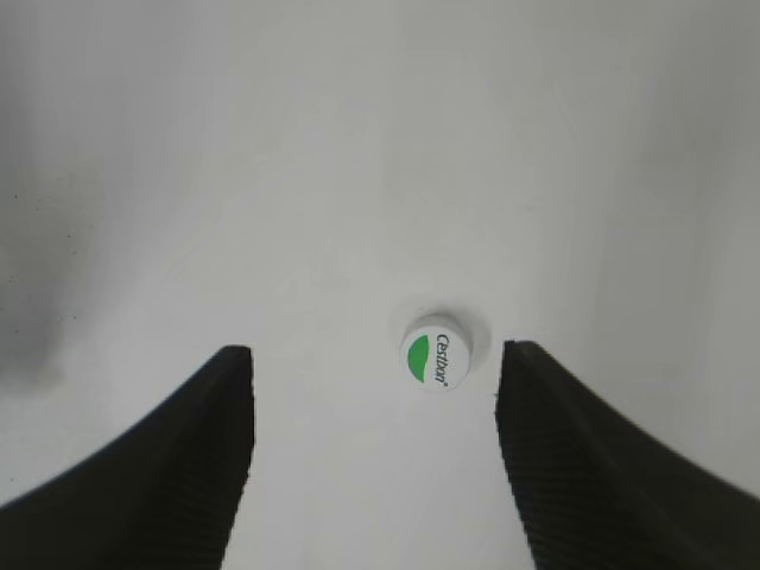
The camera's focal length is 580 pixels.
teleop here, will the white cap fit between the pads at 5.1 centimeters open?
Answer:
yes
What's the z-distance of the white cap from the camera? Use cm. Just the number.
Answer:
23.6
